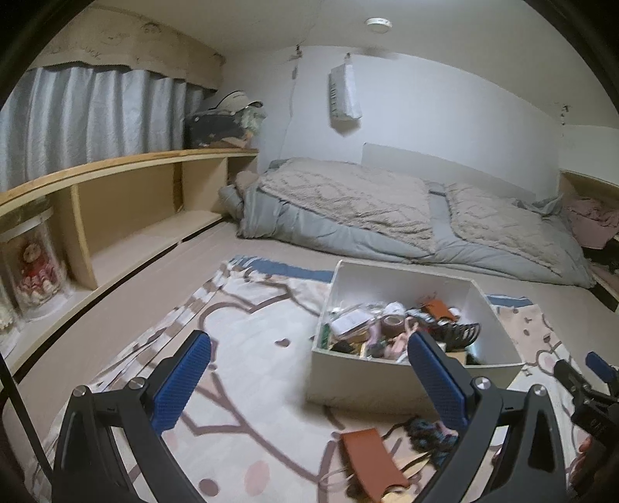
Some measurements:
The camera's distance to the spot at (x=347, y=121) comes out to 101.5 centimetres.
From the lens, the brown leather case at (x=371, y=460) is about 18.6 centimetres away.
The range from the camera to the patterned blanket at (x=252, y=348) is 37.1 centimetres.
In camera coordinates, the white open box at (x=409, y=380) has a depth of 23.8 centimetres.
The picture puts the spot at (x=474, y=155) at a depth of 93.5 centimetres.
